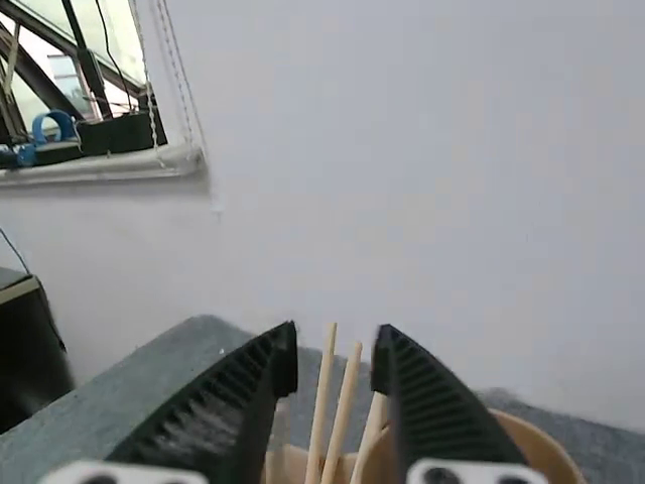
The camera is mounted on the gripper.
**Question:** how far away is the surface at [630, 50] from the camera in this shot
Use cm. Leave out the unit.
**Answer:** 29.0

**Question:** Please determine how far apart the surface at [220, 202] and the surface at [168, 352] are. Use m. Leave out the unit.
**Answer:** 0.237

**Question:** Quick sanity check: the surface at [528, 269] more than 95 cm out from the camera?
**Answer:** No

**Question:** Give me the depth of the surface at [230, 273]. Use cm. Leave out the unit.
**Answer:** 62.9

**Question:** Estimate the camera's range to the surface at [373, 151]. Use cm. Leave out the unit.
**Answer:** 42.5

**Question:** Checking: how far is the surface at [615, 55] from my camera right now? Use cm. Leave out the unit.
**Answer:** 29.5

